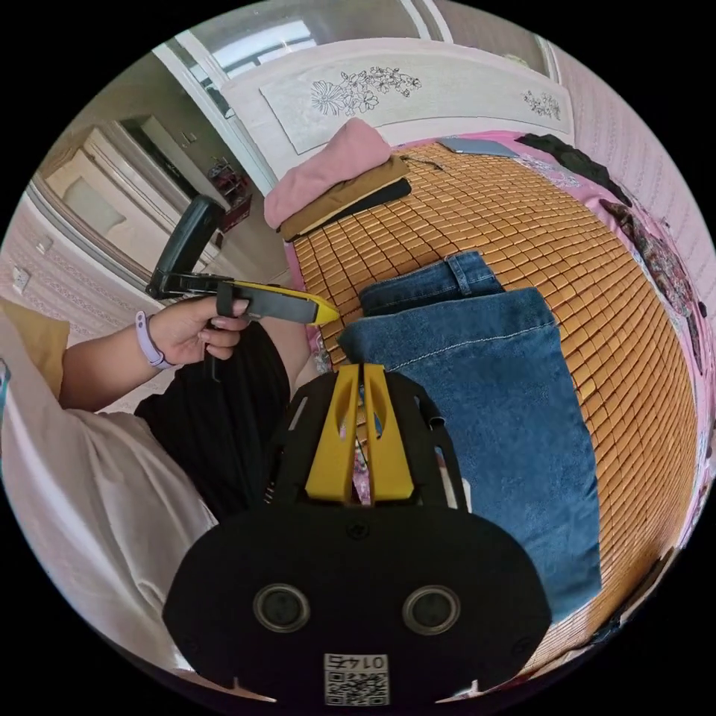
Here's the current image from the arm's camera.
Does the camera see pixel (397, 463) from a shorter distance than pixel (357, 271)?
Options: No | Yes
Yes
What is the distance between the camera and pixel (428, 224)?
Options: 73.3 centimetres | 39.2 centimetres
39.2 centimetres
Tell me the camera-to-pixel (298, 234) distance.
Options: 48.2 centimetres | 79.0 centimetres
48.2 centimetres
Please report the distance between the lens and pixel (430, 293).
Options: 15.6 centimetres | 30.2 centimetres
30.2 centimetres
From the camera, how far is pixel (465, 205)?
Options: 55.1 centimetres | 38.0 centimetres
38.0 centimetres
